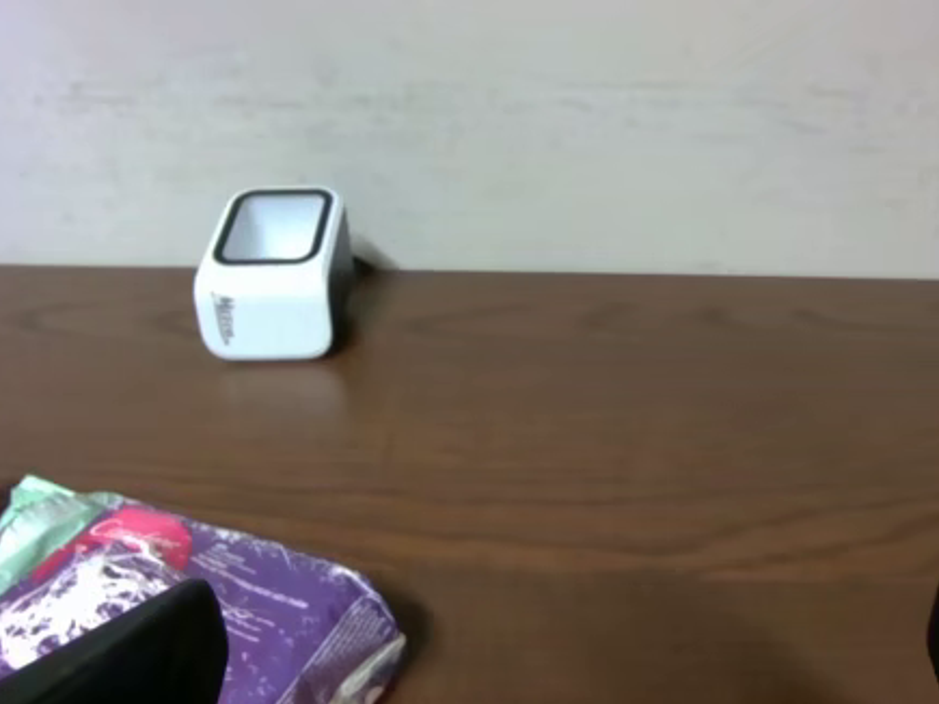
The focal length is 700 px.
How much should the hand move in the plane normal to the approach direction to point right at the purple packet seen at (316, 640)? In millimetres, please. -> 79 mm to the left, 93 mm down
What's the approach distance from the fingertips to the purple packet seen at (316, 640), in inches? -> 3.7 in
